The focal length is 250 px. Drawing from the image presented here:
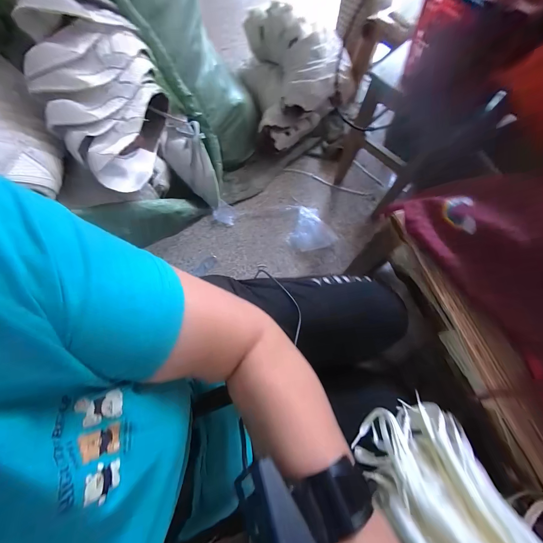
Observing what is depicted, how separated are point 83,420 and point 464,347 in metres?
0.425

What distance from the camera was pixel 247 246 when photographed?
897 mm

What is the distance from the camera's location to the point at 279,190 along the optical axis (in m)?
0.969

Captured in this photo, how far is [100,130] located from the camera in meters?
0.352

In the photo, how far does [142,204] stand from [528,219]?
55.2 centimetres

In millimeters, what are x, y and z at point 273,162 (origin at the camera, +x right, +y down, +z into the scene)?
(10, -432, 1000)

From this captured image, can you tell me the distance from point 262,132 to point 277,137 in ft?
0.218

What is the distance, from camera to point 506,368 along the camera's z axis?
32.5cm

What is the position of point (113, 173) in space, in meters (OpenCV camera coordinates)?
(-0.235, -0.146, 0.375)

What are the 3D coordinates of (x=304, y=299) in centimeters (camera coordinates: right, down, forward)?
(5.3, 4.4, 39.6)

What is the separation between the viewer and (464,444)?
0.307 m

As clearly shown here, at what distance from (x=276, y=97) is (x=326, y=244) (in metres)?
0.553

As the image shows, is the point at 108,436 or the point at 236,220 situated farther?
the point at 236,220

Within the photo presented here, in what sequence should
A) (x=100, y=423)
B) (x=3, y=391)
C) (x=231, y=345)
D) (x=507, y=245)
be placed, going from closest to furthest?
(x=3, y=391) → (x=100, y=423) → (x=231, y=345) → (x=507, y=245)

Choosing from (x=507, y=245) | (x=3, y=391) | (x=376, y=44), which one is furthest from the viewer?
(x=376, y=44)

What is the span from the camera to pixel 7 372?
0.362ft

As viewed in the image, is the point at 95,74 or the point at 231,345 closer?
the point at 231,345

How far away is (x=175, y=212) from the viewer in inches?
19.19

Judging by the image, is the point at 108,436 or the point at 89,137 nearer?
the point at 108,436

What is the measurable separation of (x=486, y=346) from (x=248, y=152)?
0.923 metres

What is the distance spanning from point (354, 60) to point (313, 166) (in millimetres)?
394

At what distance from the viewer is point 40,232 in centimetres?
12.7

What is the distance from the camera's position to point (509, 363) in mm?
325
